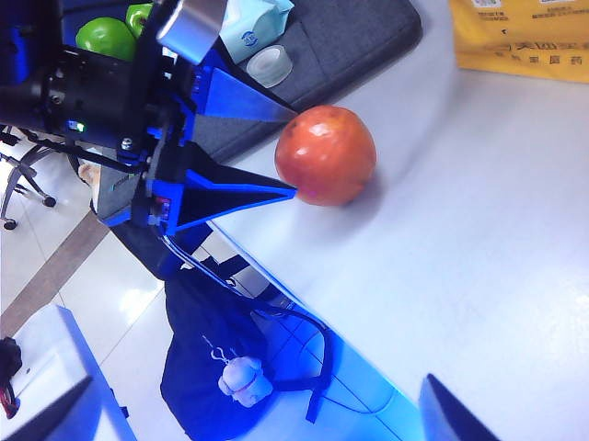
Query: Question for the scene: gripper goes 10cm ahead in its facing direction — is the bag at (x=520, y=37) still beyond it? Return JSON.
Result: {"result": true}
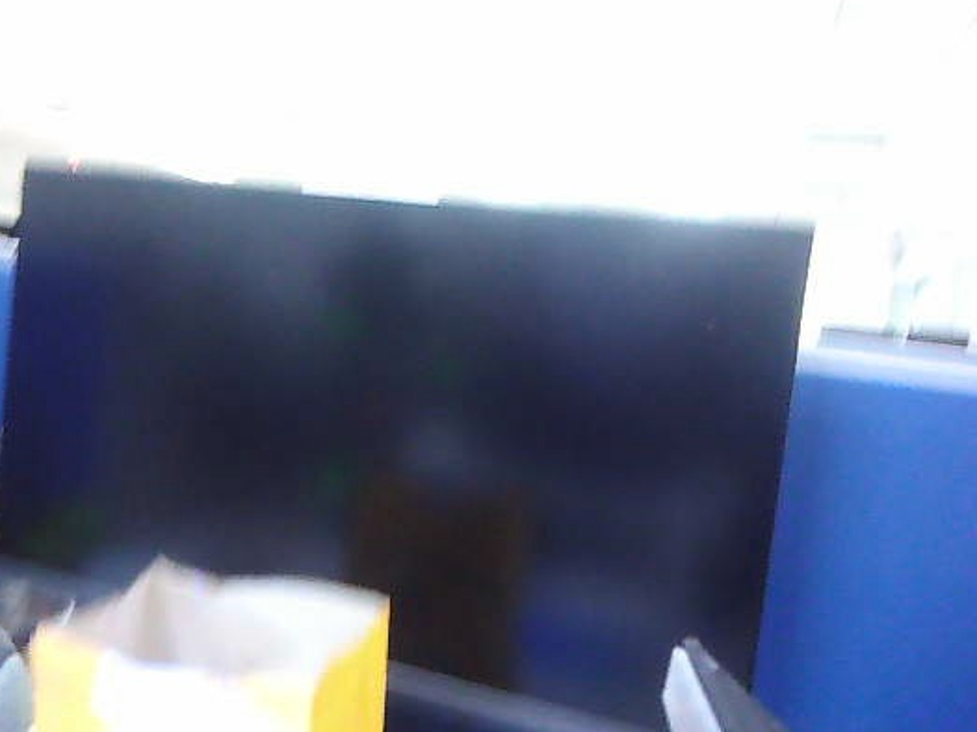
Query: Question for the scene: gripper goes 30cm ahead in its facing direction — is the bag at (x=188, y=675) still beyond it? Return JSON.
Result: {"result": false}
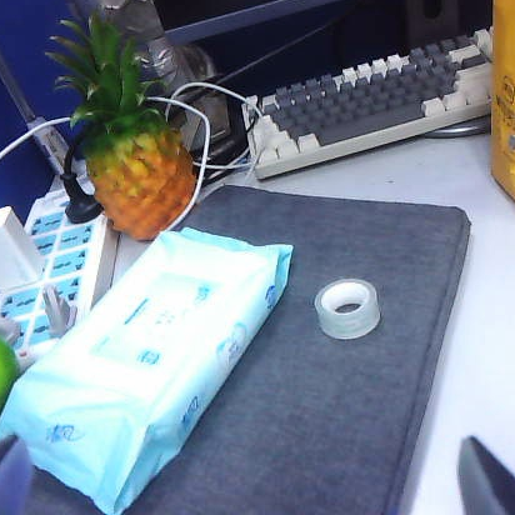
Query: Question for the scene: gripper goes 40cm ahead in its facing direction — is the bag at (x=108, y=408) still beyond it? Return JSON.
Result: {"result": false}
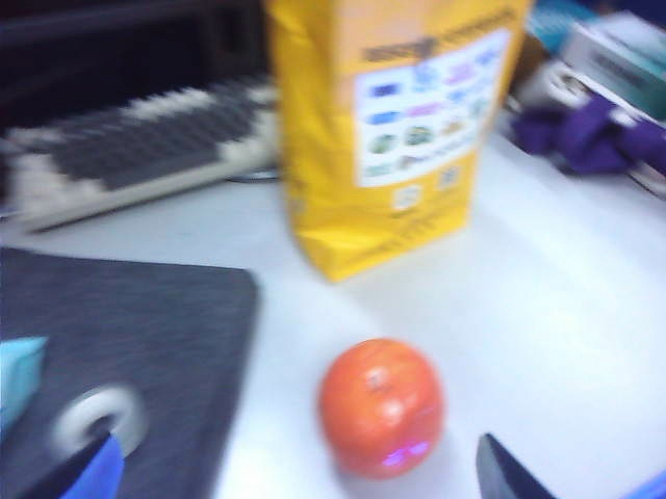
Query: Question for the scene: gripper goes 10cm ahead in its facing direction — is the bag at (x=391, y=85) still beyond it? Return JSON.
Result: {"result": true}
